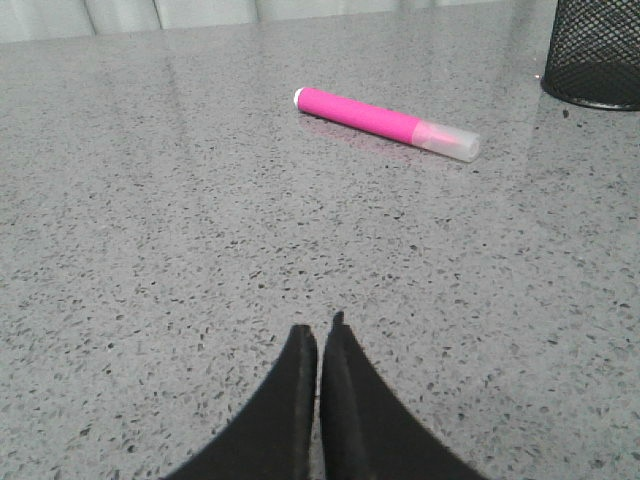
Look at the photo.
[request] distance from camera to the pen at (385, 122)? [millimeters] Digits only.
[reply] 290
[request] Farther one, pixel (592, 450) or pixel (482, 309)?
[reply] pixel (482, 309)
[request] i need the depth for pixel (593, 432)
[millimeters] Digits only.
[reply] 140
